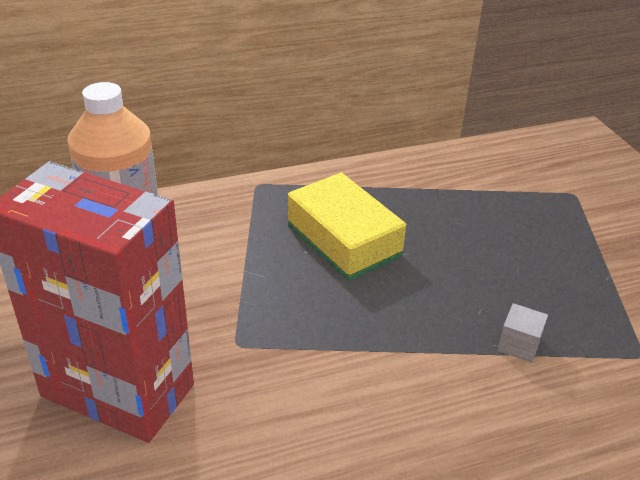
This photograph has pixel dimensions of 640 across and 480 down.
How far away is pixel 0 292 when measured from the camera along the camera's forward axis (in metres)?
0.635

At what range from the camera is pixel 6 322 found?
60.9 cm

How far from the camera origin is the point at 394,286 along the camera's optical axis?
2.148ft

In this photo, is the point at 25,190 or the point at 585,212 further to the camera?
the point at 585,212

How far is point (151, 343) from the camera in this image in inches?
19.14

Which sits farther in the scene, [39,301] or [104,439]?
[104,439]

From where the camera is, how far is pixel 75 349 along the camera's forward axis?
1.621 ft

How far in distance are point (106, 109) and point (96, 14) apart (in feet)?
1.202

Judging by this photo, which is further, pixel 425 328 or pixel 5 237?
pixel 425 328

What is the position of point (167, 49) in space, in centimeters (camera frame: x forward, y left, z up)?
(98.6, 19.4, 24.2)

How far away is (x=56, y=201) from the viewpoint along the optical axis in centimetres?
45.5

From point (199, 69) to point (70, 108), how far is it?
17.2 cm

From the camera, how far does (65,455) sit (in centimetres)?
51.6

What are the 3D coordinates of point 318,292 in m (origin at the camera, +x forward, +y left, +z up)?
(0.646, 0.001, -0.044)

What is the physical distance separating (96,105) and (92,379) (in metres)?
0.227

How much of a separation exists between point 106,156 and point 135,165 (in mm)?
26

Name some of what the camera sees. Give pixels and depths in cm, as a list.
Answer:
- sponge (346, 225): 65.6 cm

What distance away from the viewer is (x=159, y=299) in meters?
0.479
